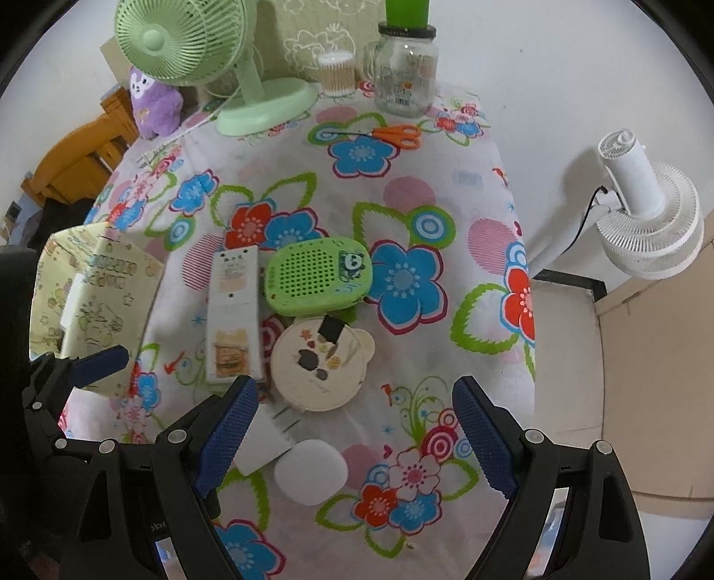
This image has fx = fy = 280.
### does the white block near (263, 446) sit further than 13 cm away from the lens
(Y/N)
Y

### At what distance from the camera does the surface at (292, 429) appear?
Estimated at 20 cm.

### Estimate how far from the lens the green desk fan near (250, 89) is.
31 cm from the camera.

### what is distance between the cotton-swab tub near (335, 74) and the green desk fan near (250, 89)
I get 13 cm.

### Can you tell me which is farther away, the surface at (198, 182) or the surface at (387, 528)?
The surface at (198, 182) lies farther out.

